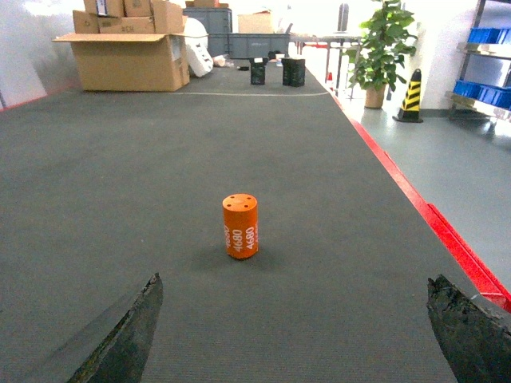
The orange cap at (240,207), length end to end? A rough figure will do.
=> 86 millimeters.
Would the orange cap at (240,207) make it through a 70 millimeters-wide passage? (Y/N)
=> Y.
Guess how far the orange cap at (240,207) is from the lens. A rough figure will do.
=> 401 millimeters.
